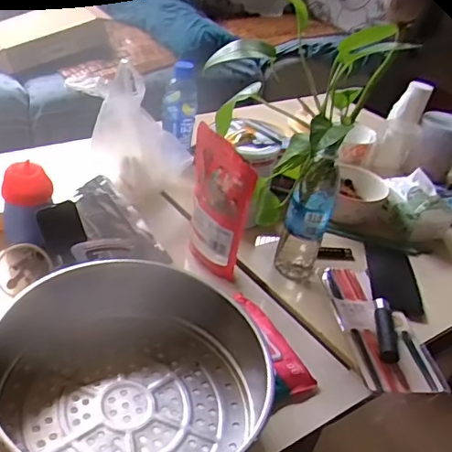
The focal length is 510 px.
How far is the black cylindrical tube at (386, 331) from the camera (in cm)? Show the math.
Opposite edges: (381, 298), (391, 364)
Physical size ≈ 9.5 cm
Apparent size = √((391 − 381)² + (364 − 298)²) = 67 px
Depth = focal length × physical size ÷ apparent size = 510 × 9.5 ÷ 67 = 72.3 cm
